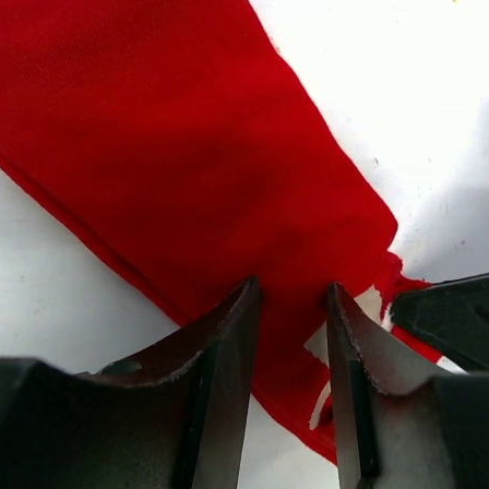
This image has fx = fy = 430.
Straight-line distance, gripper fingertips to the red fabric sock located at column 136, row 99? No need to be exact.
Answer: The straight-line distance between the gripper tips and the red fabric sock is 0.08 m.
